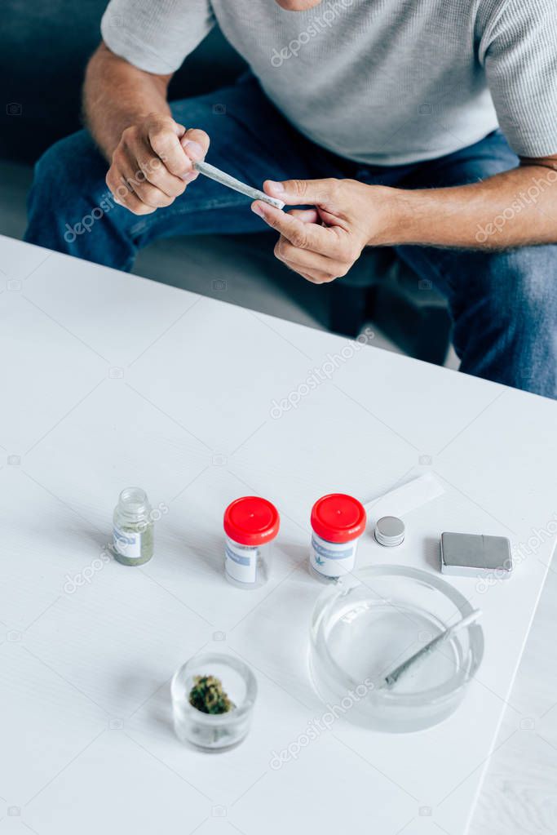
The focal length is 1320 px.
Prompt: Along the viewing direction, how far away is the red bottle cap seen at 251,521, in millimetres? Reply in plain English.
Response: The red bottle cap seen at 251,521 is at a depth of 1138 millimetres.

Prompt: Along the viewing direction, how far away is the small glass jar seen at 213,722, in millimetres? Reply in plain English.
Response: The small glass jar seen at 213,722 is at a depth of 1029 millimetres.

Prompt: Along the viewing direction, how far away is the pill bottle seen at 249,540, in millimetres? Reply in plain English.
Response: The pill bottle seen at 249,540 is at a depth of 1124 millimetres.

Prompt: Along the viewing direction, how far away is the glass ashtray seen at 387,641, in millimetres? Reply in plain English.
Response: The glass ashtray seen at 387,641 is at a depth of 1128 millimetres.

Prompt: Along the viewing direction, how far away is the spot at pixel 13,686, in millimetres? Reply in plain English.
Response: The spot at pixel 13,686 is at a depth of 1086 millimetres.

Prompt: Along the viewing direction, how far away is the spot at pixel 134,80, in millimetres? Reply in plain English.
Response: The spot at pixel 134,80 is at a depth of 1587 millimetres.

